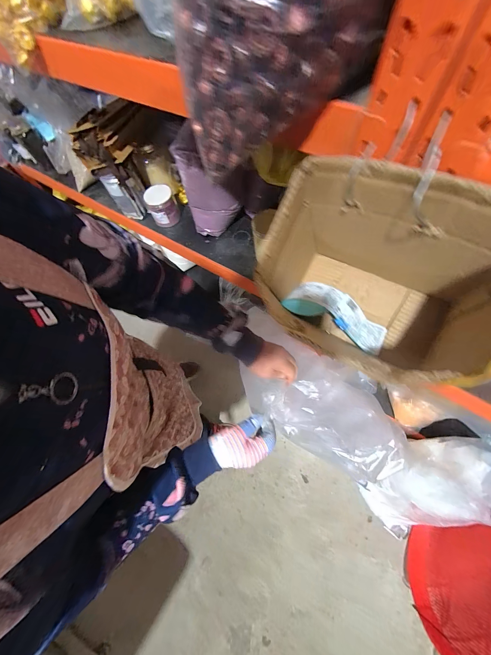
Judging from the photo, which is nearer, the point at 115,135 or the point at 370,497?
the point at 115,135

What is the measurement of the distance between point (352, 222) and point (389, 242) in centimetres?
4.9

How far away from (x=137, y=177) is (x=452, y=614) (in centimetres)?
166.6

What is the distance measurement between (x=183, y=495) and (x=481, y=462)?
0.871 meters

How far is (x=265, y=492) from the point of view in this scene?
103.2cm

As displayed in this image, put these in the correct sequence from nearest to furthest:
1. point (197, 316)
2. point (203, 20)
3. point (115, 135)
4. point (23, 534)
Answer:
point (23, 534) → point (203, 20) → point (197, 316) → point (115, 135)

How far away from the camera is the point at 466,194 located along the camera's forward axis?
18.2 cm

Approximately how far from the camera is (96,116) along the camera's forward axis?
63.5 cm

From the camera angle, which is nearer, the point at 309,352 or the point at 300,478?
the point at 309,352

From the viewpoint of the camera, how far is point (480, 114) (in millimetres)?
182

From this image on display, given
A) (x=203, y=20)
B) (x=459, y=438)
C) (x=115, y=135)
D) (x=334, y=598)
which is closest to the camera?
(x=203, y=20)

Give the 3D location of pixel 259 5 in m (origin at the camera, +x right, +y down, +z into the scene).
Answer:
(0.009, -0.224, 0.169)

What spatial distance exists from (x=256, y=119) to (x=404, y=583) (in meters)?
1.443

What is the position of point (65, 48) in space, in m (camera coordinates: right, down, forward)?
(-0.274, -0.424, 0.368)

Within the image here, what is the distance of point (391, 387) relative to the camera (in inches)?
35.74

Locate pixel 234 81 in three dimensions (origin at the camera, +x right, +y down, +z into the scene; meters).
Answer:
(-0.009, -0.206, 0.203)

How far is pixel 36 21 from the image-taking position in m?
0.383

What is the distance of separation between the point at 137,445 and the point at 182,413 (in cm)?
47.1

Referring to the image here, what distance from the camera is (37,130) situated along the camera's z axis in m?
0.902

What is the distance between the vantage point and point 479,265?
231mm

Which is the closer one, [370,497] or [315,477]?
[370,497]

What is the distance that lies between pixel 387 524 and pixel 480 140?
1.258 meters

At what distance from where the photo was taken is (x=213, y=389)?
120.0 cm
